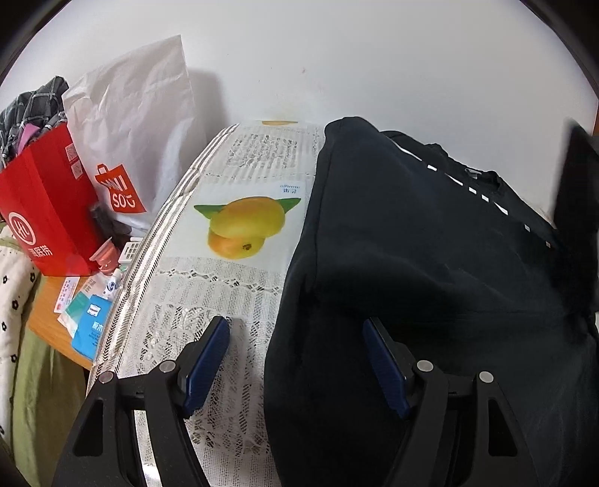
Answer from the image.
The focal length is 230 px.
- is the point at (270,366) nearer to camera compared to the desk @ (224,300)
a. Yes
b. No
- a
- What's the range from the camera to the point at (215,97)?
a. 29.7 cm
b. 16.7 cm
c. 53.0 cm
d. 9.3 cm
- a
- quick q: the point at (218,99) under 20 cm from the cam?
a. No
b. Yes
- a
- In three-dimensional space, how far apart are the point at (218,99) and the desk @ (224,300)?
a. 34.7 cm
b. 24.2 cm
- a
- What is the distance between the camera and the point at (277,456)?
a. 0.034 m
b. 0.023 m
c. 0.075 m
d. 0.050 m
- c
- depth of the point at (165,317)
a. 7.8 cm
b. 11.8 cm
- b
